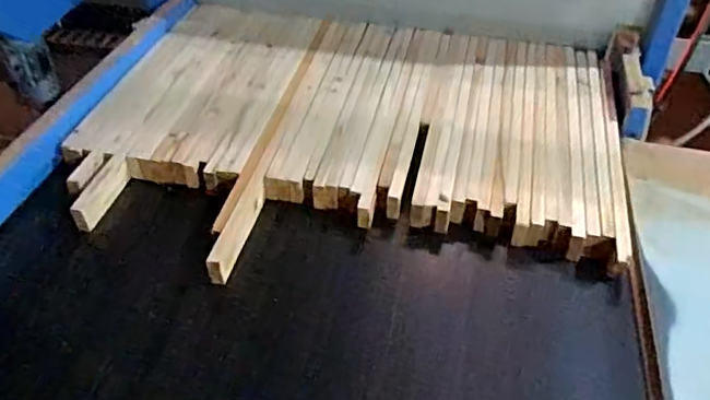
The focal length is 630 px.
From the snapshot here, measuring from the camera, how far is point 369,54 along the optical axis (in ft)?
3.626

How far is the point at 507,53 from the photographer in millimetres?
1110

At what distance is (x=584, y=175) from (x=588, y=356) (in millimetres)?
265

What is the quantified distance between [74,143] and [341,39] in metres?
0.493

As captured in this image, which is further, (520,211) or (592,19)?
(592,19)

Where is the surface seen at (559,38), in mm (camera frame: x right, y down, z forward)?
(375, -295, 1147)

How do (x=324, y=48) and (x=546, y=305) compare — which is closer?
(x=546, y=305)

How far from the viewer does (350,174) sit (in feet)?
2.777

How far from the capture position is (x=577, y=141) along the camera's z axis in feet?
3.019

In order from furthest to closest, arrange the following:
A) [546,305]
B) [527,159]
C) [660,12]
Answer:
1. [660,12]
2. [527,159]
3. [546,305]

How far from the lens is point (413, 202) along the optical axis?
0.806 metres

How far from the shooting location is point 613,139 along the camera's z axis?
922 millimetres

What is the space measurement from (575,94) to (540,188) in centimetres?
26.0

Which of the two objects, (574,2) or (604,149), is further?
(574,2)

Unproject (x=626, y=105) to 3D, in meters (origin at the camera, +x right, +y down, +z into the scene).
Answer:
(0.418, -0.146, 0.966)

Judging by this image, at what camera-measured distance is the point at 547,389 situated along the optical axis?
2.210ft

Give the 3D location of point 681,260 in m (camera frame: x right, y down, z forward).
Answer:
(0.401, 0.075, 0.771)

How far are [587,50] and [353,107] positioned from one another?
466mm

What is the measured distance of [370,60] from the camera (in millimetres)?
1087

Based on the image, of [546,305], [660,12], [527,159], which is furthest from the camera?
[660,12]

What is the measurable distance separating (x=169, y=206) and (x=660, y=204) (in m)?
0.661

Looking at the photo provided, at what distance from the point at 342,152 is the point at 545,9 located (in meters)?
0.520

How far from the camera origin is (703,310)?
714mm
